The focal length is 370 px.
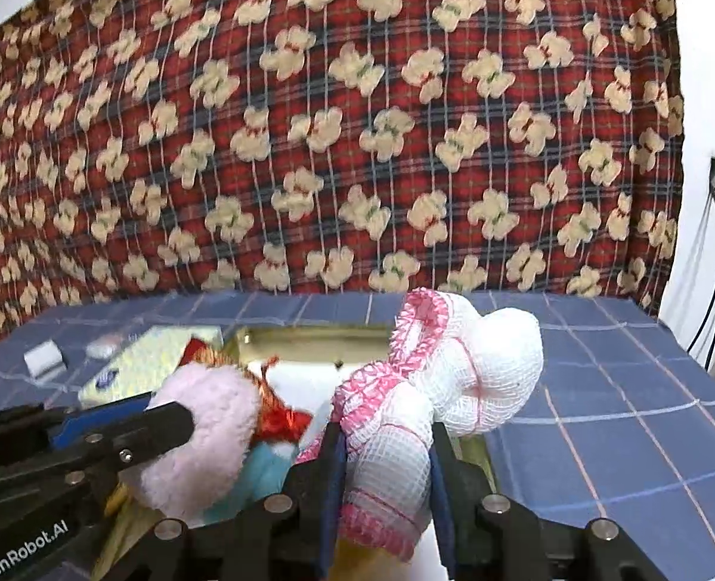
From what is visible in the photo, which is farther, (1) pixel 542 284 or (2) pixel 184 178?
(1) pixel 542 284

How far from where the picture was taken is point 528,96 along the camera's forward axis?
43.0 cm

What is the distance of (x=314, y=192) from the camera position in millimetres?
504

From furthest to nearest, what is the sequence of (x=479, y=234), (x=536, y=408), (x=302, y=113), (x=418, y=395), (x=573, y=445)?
(x=479, y=234) → (x=302, y=113) → (x=536, y=408) → (x=573, y=445) → (x=418, y=395)

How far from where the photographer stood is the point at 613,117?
0.421 meters

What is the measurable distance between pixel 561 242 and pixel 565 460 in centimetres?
38.3

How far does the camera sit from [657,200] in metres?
0.422

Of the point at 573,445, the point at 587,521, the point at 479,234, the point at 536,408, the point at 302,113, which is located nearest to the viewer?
the point at 587,521

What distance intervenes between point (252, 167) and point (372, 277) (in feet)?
0.801

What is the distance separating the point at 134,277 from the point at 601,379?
71.0 centimetres

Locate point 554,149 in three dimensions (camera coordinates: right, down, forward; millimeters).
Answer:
(279, -215, 450)

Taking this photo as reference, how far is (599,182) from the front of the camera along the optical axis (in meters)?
0.461

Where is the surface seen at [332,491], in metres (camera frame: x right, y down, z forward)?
(-0.007, 0.050, 0.082)

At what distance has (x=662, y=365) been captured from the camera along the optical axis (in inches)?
12.58

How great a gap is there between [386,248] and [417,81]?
0.821ft

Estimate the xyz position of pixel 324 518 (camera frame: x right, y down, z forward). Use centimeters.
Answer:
(-0.8, 5.1, 7.0)

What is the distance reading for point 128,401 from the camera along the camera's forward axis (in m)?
0.135

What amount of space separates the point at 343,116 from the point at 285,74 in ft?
0.333

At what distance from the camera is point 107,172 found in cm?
48.0

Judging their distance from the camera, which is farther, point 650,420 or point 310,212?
point 310,212

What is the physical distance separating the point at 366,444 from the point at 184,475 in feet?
0.269

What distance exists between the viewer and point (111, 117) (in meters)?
0.447
